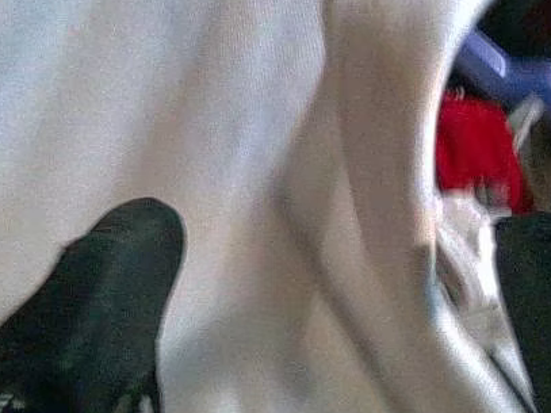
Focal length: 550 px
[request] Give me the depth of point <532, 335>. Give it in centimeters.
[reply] 8.7 cm.
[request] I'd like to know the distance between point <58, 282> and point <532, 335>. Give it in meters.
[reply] 0.071 m.
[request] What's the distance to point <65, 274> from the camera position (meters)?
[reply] 0.073 m.
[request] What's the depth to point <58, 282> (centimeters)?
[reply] 7.2 cm.
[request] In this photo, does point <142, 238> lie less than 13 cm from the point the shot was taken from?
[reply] Yes.
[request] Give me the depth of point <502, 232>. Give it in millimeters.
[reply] 99 mm.
